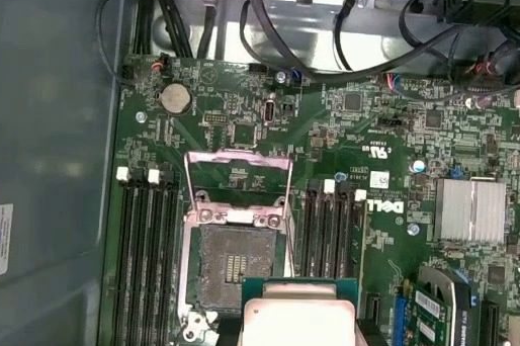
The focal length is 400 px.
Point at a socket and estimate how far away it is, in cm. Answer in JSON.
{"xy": [232, 259], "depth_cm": 27.4}
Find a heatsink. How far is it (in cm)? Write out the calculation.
Position in the image: (471, 209)
Edge pixels: (437, 209), (505, 212)
Apparent size = √((505 − 437)² + (212 − 209)²) = 68 px
Real size ≈ 4.6 cm
Distance = focal length × real size ÷ apparent size = 400 × 4.6 ÷ 68 = 27.1 cm
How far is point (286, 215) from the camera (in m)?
0.273
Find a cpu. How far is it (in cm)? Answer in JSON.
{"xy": [297, 343], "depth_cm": 14.9}
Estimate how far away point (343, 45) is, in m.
0.296
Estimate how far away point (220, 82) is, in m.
0.280
